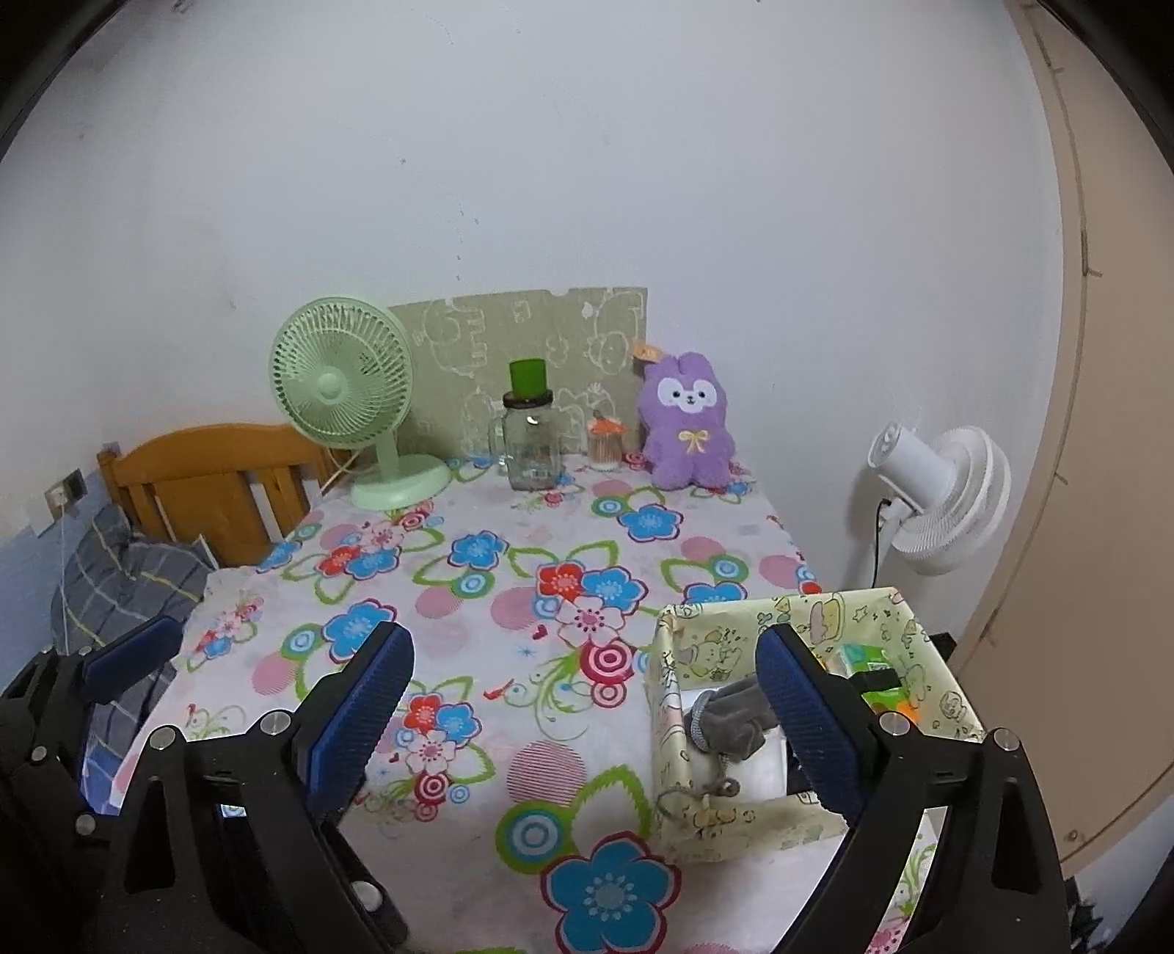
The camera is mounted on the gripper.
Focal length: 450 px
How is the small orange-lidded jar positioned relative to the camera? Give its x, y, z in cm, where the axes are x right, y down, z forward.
(3.6, -9.0, 69.6)
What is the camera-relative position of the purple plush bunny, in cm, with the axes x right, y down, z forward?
(15.0, -12.1, 63.4)
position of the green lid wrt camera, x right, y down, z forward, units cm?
(-7.4, -16.9, 60.1)
